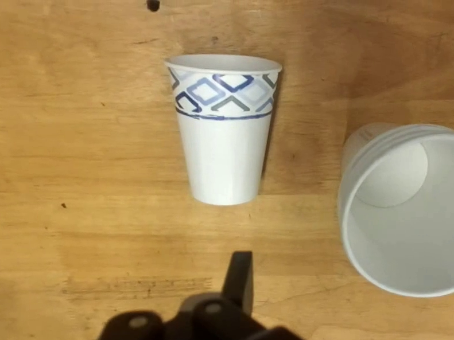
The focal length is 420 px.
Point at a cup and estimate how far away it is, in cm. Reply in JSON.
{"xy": [223, 83], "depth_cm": 25.4}
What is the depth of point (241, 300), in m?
0.126
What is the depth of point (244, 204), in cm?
35.8
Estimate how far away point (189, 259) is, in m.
0.378
